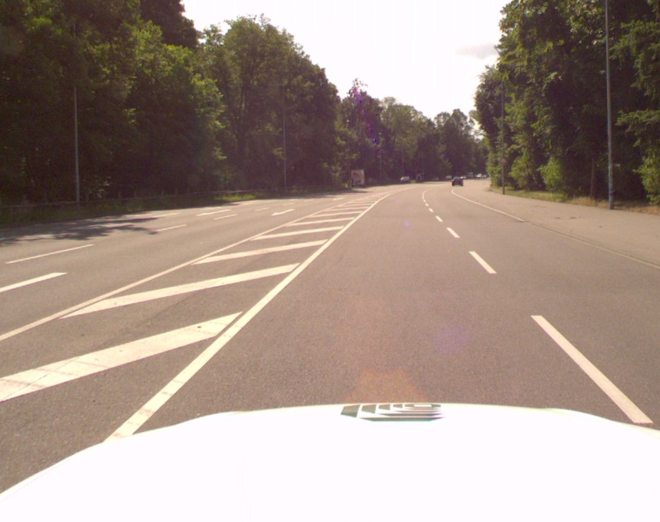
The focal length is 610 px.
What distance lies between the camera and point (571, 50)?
34.3m

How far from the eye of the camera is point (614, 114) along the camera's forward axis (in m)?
28.3

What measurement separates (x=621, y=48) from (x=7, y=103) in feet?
98.0

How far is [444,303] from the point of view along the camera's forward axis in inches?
295

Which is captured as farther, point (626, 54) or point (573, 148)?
point (573, 148)

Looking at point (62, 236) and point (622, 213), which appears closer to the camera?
point (62, 236)

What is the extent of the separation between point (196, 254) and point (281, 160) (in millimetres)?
53047

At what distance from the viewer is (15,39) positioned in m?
22.1

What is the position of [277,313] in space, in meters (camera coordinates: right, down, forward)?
(-0.56, 0.55, 7.13)

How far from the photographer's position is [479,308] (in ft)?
23.4

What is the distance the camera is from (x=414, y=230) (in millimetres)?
17567

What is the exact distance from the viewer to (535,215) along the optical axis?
920 inches

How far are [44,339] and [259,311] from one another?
2.15 m

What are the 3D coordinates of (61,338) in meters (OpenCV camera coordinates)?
(-2.52, 0.69, 6.24)

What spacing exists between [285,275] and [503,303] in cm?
365

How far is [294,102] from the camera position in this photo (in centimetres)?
6947

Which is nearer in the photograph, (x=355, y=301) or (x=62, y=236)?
(x=355, y=301)

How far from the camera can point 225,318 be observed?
6.86 m

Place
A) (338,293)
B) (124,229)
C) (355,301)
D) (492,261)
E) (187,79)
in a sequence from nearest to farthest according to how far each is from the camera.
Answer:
1. (355,301)
2. (338,293)
3. (492,261)
4. (124,229)
5. (187,79)

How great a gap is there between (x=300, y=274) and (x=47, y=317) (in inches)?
150

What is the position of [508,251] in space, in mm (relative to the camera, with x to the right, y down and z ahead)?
(3733, -209, 12497)

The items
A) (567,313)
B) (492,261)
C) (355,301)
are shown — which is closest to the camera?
(567,313)

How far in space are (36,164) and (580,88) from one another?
40.2 m
